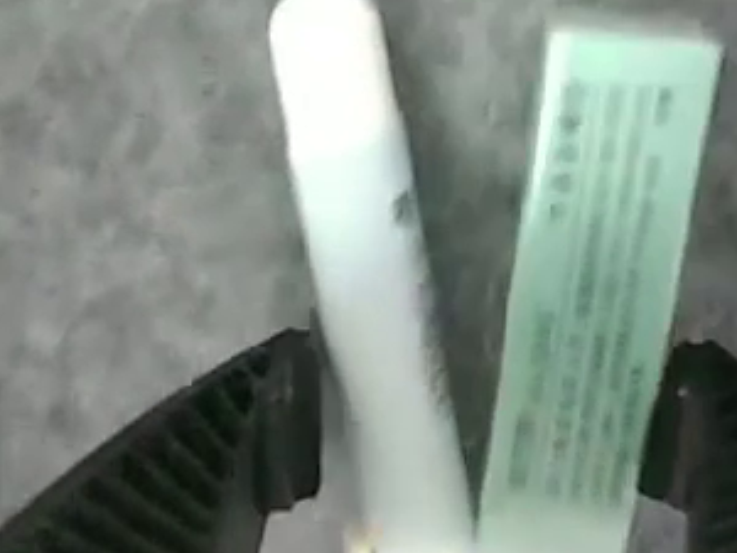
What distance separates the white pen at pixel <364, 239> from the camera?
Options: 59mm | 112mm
112mm
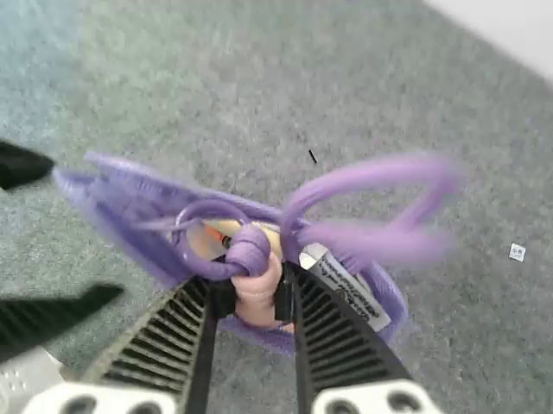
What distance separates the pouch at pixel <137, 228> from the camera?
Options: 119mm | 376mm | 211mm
119mm
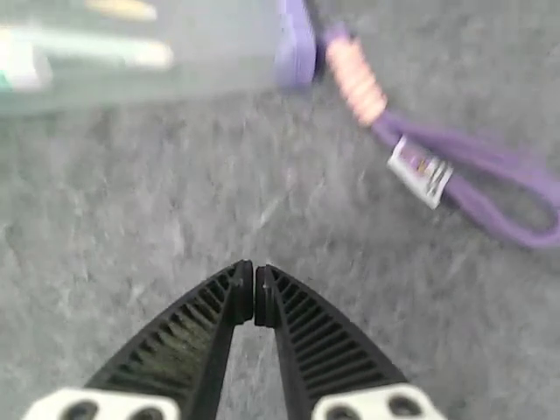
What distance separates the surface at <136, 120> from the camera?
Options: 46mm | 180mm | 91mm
180mm
